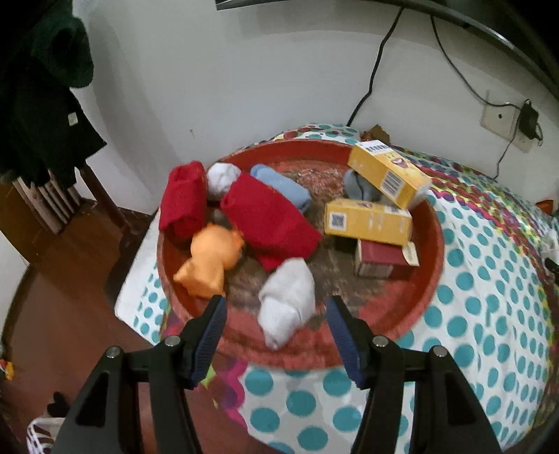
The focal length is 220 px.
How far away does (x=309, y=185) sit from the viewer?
30.6cm

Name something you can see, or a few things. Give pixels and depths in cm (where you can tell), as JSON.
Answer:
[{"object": "white sock roll", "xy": [286, 304], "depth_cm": 16.4}, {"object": "round red tray", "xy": [433, 265], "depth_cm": 16.5}, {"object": "blue sock roll", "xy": [282, 185]}, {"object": "orange toy", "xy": [209, 258], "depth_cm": 19.1}]

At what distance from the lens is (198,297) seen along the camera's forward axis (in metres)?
0.204

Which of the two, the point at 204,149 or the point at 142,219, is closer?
the point at 204,149

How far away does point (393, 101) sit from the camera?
31.0 cm

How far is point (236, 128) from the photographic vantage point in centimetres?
50.4

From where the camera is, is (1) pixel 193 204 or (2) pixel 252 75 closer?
(1) pixel 193 204

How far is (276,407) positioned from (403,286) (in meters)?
0.168

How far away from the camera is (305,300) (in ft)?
0.550

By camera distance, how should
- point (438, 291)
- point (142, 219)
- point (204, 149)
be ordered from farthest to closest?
point (142, 219) > point (204, 149) > point (438, 291)

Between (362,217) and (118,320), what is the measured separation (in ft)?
4.111

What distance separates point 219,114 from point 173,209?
414 millimetres

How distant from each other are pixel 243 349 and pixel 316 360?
0.171 ft

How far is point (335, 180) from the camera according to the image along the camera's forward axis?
0.308 meters

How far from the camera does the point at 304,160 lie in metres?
0.346

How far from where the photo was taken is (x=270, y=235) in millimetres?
204

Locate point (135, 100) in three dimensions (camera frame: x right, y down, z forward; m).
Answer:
(-0.483, -0.484, 0.500)

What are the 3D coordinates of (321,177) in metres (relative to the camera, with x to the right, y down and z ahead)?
(0.070, -0.097, 0.315)
